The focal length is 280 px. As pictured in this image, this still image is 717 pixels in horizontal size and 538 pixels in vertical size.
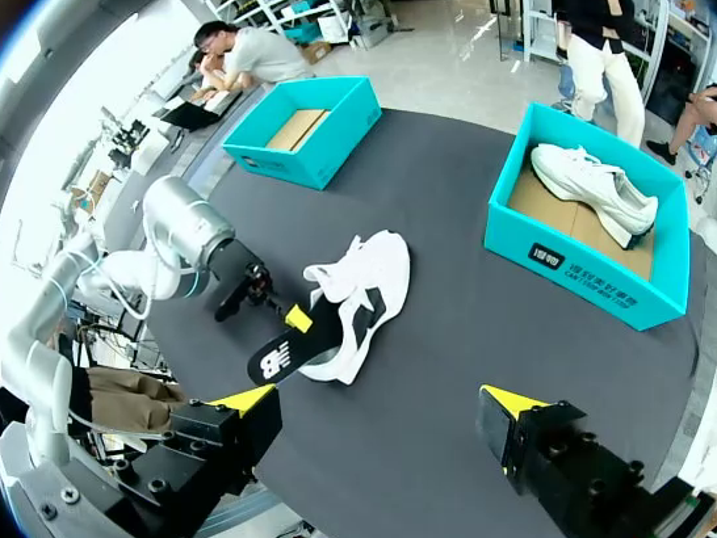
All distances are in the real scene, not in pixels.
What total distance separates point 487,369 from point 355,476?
0.307m

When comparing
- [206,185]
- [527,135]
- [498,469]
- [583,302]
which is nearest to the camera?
[498,469]

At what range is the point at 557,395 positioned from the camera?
1.080ft

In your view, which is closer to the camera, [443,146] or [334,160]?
[443,146]

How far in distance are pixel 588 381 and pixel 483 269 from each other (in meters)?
0.283

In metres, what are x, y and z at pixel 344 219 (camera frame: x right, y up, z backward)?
(-0.031, 0.108, -0.600)

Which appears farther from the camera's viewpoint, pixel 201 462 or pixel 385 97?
pixel 385 97

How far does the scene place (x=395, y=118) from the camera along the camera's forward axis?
0.676m

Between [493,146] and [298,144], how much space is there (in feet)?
1.788

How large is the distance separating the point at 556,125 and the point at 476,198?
9.75 inches

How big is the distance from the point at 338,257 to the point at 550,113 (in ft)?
1.765

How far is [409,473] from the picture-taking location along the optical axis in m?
0.369

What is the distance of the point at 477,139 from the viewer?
1.839ft

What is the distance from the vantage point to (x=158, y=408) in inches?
40.49

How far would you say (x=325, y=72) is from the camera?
2.542m

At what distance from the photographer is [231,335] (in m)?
0.604

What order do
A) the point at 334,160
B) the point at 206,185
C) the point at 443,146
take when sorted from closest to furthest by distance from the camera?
the point at 443,146 → the point at 334,160 → the point at 206,185

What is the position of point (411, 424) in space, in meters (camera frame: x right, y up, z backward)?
(0.086, -0.259, -0.401)

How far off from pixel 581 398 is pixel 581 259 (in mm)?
237

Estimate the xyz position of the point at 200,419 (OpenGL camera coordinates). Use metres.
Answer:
(-0.052, -0.046, -0.068)

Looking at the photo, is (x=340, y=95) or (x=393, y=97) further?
(x=393, y=97)

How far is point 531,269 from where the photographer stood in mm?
416

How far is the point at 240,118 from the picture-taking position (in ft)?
4.011
